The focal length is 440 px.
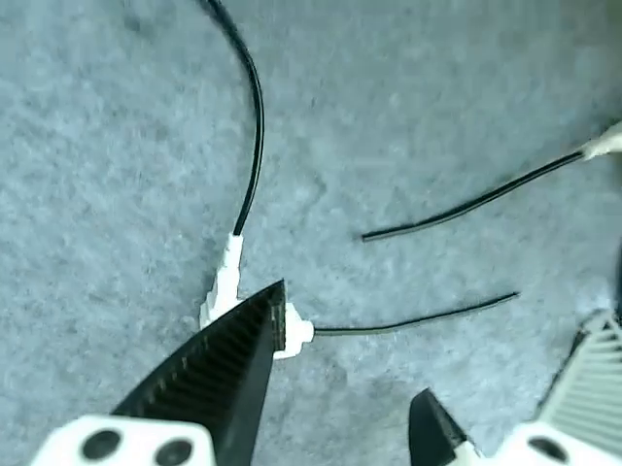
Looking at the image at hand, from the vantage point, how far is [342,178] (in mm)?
219

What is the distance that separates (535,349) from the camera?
0.906 ft

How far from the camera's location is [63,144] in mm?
190

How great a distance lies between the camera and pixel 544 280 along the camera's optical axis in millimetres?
261

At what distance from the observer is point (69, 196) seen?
0.20 metres

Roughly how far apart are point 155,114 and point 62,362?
0.13 metres

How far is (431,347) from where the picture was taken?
260mm

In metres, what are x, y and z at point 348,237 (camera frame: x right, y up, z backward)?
(0.020, -0.002, -0.229)

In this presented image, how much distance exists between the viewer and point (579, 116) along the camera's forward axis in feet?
0.76

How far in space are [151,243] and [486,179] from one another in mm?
175

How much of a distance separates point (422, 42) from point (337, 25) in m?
0.04

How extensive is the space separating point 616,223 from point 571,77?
0.09m

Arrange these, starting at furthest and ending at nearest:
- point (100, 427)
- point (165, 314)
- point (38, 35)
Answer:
point (165, 314)
point (38, 35)
point (100, 427)

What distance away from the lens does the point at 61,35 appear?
178 millimetres

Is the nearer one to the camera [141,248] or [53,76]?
[53,76]

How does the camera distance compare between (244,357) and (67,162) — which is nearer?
(244,357)

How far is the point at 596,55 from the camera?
0.729ft

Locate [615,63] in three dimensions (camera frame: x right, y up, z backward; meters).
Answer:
(0.157, 0.088, -0.226)

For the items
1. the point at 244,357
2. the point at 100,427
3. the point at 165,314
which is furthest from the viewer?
the point at 165,314

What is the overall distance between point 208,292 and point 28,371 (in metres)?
0.10

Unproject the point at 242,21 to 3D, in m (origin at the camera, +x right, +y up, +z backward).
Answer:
(-0.029, 0.091, -0.189)

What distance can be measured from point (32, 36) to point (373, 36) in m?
0.14

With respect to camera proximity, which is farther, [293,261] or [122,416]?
[293,261]
